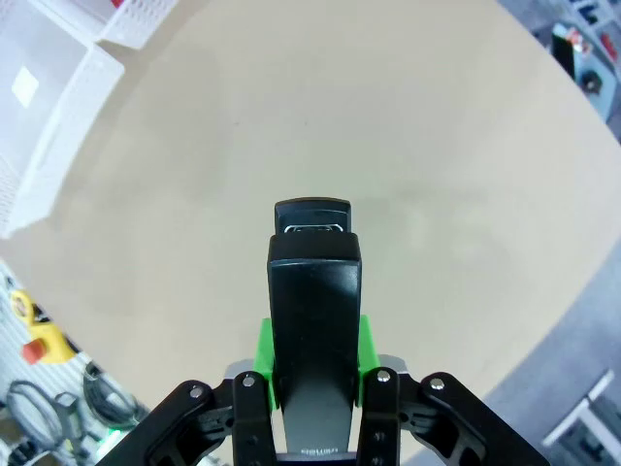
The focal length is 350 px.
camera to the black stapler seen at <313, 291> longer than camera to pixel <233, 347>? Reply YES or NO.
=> NO
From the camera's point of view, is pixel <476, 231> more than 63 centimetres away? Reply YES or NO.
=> NO
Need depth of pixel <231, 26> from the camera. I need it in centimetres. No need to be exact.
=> 27 centimetres
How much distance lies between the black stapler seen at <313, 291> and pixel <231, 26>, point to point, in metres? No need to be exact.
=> 0.28 metres
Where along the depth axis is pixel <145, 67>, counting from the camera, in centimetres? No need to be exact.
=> 29 centimetres
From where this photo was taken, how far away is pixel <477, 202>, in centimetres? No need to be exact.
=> 29 centimetres
